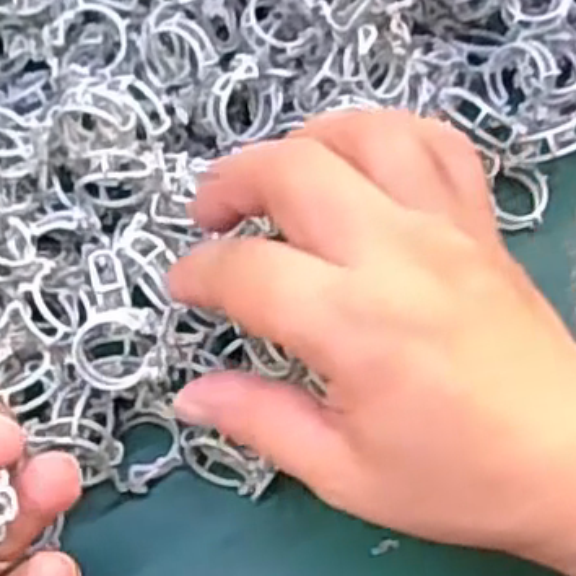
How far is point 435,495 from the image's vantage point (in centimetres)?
23.5

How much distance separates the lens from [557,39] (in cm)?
37.6

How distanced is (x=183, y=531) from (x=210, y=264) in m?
0.109

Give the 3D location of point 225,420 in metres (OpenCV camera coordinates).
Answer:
(-0.017, 0.036, 0.267)

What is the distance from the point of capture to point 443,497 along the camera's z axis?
23.4cm

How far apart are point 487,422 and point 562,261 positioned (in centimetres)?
15.5

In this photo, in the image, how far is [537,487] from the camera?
0.231 meters

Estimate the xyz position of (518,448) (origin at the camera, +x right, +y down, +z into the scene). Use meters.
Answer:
(0.053, 0.037, 0.231)

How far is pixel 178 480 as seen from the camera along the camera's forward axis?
32.5 centimetres

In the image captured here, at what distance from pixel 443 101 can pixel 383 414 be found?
0.157m

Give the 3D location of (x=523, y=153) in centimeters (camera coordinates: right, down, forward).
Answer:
(8.5, -4.8, 37.2)

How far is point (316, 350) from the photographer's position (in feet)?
0.769

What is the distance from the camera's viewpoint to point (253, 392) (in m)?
0.267

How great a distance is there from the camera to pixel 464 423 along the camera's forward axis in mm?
230

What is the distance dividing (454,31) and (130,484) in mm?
208

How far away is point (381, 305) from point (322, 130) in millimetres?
55

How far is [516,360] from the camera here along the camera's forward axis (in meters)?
0.238
